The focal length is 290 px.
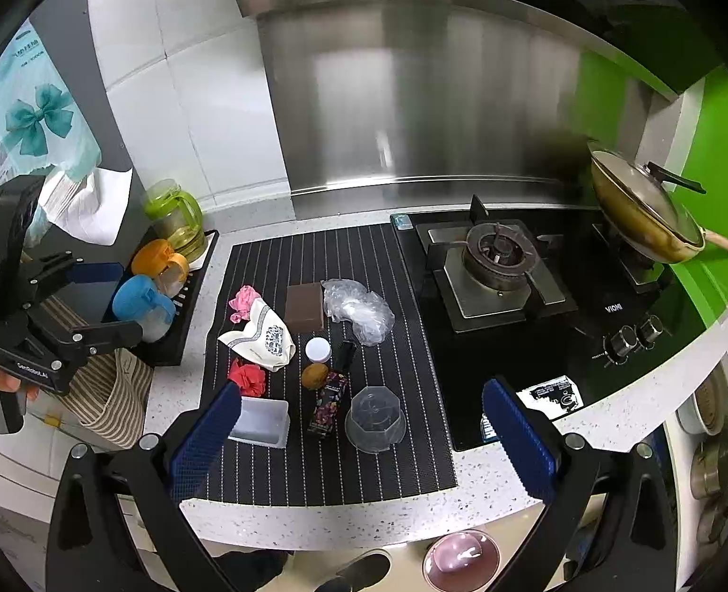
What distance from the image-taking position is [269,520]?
0.231m

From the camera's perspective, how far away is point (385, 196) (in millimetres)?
531

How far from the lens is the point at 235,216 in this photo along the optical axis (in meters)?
0.516

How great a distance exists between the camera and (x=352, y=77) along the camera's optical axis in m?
0.358

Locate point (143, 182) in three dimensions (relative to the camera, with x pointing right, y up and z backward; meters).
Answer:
(-0.432, 0.224, -0.417)

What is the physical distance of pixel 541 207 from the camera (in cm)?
54.9

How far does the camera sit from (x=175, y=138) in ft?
1.232

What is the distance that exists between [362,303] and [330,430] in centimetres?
16.1

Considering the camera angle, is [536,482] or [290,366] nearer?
[536,482]

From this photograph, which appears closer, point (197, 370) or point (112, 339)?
point (112, 339)

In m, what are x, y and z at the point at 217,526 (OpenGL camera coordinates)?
(-0.165, -0.261, -0.220)

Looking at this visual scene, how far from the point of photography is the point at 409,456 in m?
0.277

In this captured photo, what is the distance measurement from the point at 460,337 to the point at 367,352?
0.399 ft

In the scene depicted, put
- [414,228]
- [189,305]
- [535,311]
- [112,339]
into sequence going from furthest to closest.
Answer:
[414,228], [189,305], [535,311], [112,339]

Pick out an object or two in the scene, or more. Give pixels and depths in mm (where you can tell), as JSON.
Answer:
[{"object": "pink-lined bin", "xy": [462, 558]}, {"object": "striped mat", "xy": [360, 475], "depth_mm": 266}]

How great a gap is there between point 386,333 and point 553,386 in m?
0.231

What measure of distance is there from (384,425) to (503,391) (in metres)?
0.169

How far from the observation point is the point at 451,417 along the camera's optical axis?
0.297 m
